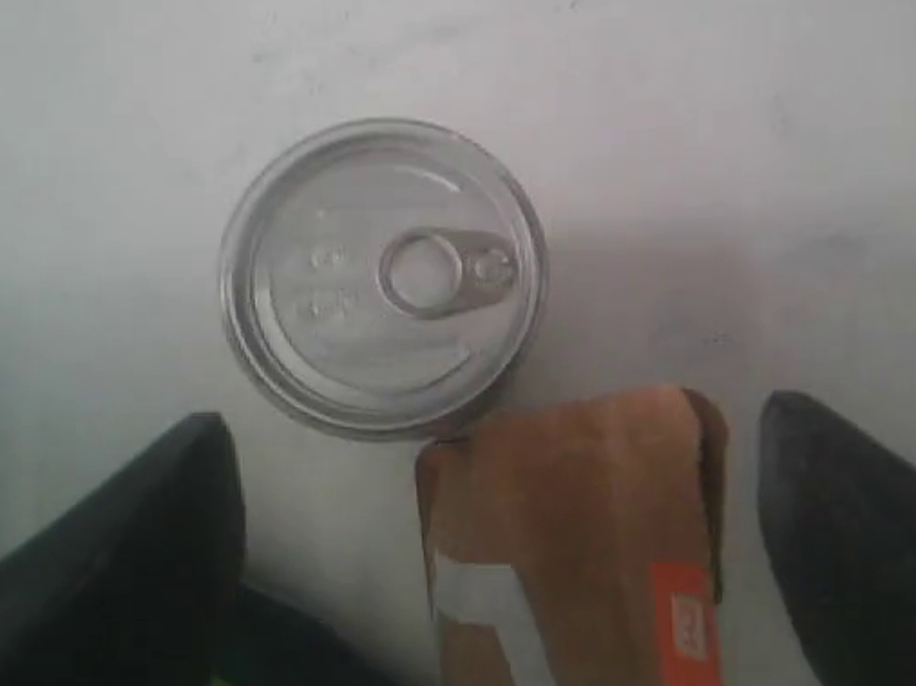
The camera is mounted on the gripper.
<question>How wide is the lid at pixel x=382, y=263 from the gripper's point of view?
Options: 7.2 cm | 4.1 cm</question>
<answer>7.2 cm</answer>
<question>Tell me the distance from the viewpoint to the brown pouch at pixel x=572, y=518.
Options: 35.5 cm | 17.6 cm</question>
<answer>17.6 cm</answer>
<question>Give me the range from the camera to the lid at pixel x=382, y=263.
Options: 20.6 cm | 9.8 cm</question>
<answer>20.6 cm</answer>
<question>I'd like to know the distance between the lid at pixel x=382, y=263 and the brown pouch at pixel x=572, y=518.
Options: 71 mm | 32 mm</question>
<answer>71 mm</answer>
